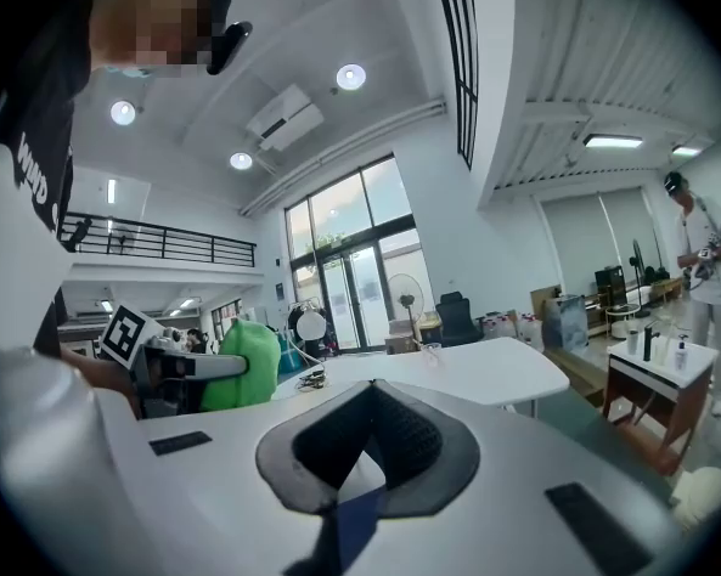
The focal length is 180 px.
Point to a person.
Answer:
(698, 261)

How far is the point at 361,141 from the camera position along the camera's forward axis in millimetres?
3534

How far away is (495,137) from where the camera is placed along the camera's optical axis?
1271 millimetres

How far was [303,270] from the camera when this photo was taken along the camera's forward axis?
4802mm

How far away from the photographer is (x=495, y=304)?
106.57 inches

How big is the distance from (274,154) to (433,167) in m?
4.206

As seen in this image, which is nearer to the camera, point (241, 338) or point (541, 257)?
point (241, 338)

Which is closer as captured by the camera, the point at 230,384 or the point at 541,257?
the point at 230,384

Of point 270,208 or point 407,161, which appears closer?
point 407,161

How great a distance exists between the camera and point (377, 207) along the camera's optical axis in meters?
3.966

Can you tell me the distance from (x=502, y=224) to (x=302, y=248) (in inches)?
183.05

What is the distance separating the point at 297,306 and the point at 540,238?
507.2cm

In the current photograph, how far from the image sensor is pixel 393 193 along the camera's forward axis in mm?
3802

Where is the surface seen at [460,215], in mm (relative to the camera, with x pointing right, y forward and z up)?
(1811, 2987, 1340)

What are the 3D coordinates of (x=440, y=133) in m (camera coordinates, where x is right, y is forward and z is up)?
(1.657, 3.049, 3.330)

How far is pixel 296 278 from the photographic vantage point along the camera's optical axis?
16.112 feet

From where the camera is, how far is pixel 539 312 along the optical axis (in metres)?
2.341

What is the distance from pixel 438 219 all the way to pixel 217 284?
5536 mm
